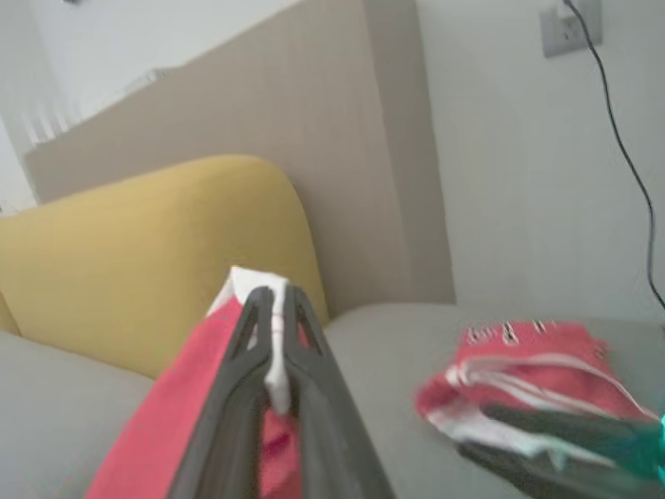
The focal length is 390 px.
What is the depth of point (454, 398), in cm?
35.0
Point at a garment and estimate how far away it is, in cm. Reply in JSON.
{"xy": [528, 364], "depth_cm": 33.8}
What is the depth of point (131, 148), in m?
1.070
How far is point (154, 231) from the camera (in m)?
0.608
